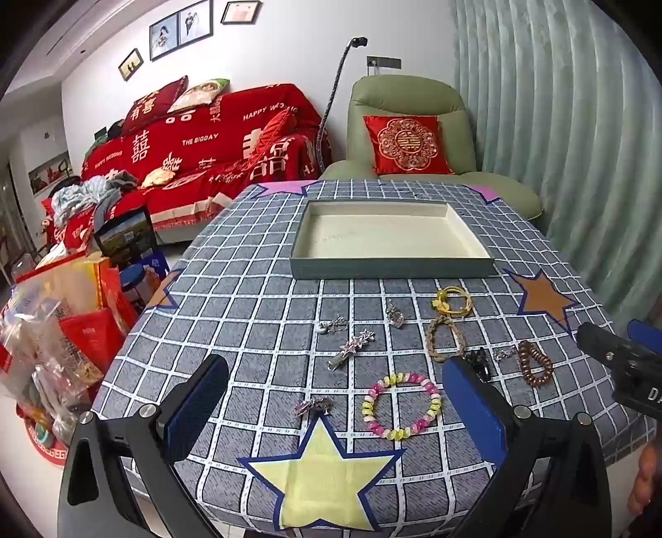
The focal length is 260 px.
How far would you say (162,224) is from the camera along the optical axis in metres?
1.209

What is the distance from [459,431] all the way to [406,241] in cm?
30.9

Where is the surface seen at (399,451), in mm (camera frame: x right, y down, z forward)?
(54, 138, 172)

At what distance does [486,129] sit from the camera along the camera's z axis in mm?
1134

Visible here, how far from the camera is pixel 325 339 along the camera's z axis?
270 millimetres

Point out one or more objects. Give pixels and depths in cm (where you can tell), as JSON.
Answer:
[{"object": "braided tan bracelet", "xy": [445, 339]}, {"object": "yellow cord tie", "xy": [452, 301]}, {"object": "empty grey-green tray", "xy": [393, 267], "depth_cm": 32.8}, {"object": "brown coil hair tie", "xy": [534, 363]}]

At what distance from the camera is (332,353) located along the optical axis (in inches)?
10.07

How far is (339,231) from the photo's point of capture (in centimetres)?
44.7

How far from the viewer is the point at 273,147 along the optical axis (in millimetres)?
992

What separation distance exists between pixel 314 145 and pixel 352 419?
127.0 centimetres

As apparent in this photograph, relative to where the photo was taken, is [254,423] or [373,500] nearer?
[373,500]

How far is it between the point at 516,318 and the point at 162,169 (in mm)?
2091

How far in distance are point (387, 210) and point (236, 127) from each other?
1.528m

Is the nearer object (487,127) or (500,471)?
(500,471)

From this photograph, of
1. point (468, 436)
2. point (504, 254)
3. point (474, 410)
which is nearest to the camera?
point (474, 410)

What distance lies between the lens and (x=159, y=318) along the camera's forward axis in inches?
11.44

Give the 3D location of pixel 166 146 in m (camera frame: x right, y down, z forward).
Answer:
(-1.297, -1.059, 1.447)

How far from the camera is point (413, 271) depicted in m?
0.332
